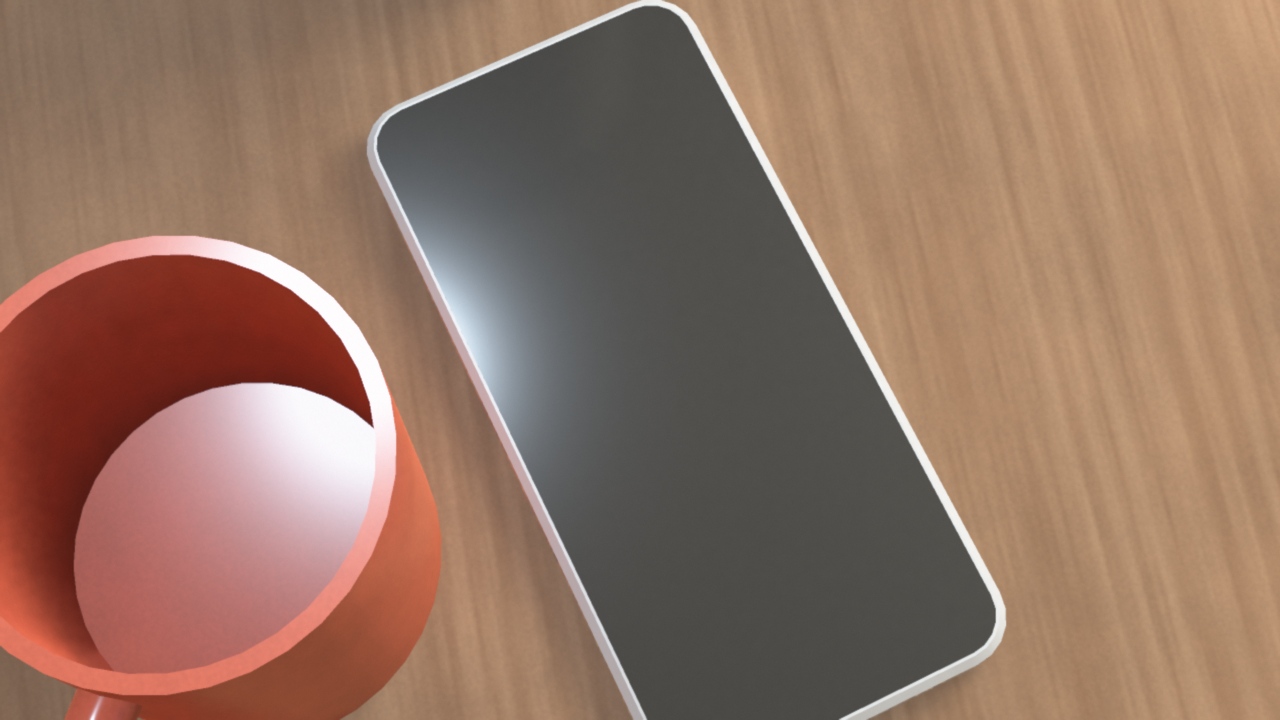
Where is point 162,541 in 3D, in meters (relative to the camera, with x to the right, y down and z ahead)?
(-0.086, 0.033, 0.359)

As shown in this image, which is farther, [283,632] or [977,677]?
[977,677]

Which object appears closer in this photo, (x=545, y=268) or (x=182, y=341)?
(x=182, y=341)

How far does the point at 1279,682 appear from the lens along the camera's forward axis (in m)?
0.358

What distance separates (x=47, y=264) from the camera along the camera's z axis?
378 mm

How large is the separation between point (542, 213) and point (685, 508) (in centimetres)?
6.2

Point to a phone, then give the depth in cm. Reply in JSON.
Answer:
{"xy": [681, 383], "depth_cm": 36.4}

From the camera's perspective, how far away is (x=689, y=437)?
1.186 ft

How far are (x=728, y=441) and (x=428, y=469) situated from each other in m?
0.056

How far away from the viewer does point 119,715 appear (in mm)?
290

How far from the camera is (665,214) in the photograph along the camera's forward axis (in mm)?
373

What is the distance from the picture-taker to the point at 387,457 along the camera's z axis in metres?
0.290

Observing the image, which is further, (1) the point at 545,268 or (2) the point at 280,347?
(1) the point at 545,268

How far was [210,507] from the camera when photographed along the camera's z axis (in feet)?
1.185

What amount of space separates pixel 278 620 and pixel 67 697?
4.0 cm

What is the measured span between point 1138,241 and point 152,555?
19.3 centimetres

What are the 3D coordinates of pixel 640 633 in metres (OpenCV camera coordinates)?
(0.000, 0.048, 0.351)

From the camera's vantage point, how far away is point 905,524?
357 mm
